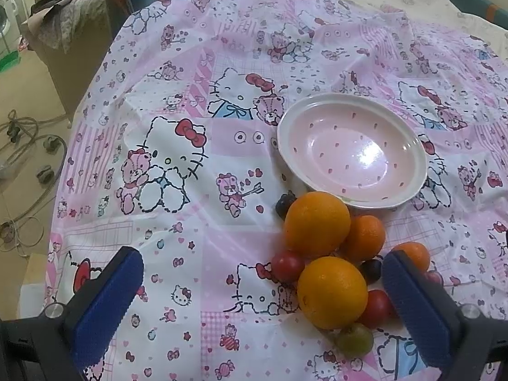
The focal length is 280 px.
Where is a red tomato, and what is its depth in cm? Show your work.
Position in the image: (286, 263)
Endpoints: (278, 280), (294, 252)
Size in the image = √((294 − 278)² + (280 − 252)²) = 32 px
True size ≈ 2.8 cm
Distance from the camera = focal length × true size / size in the image = 280 × 2.8 / 32 = 24.5 cm
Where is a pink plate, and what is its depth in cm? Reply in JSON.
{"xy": [350, 147], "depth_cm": 36.9}
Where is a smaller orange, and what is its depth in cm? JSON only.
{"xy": [365, 240], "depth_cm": 24.4}
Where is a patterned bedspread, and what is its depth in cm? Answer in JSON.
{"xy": [174, 168], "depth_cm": 30.0}
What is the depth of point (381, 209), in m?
0.274
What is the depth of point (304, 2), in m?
0.663
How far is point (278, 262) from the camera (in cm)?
23.8
